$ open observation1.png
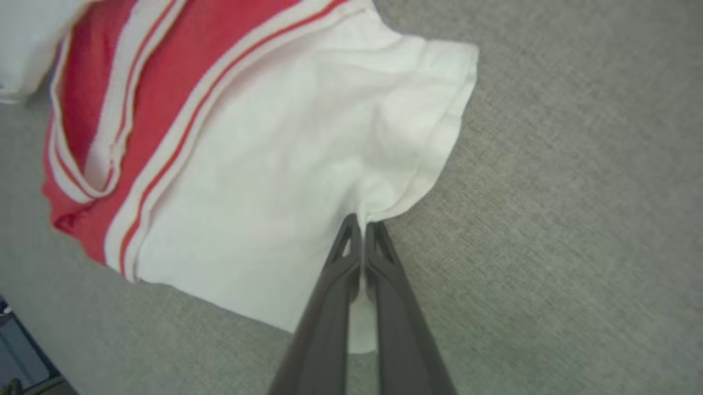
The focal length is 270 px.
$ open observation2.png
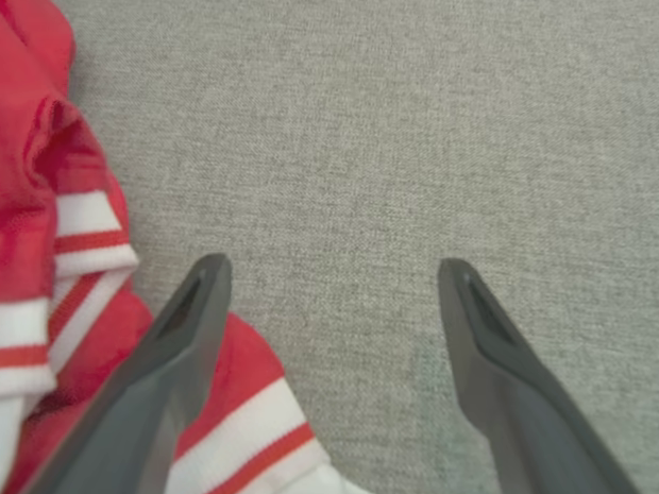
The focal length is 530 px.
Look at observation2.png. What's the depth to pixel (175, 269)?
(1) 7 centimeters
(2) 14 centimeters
(2)

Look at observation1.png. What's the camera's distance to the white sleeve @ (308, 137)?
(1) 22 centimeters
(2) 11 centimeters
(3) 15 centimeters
(2)

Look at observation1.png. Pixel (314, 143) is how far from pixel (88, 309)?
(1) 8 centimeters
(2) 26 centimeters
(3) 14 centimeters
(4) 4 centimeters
(3)

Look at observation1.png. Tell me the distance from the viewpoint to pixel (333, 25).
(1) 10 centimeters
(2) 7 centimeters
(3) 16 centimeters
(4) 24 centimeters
(1)

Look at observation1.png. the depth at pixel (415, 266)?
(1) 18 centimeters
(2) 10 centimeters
(2)

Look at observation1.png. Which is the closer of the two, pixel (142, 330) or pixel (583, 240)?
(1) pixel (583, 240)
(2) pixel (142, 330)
(1)

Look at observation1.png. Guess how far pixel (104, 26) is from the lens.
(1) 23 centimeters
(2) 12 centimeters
(2)

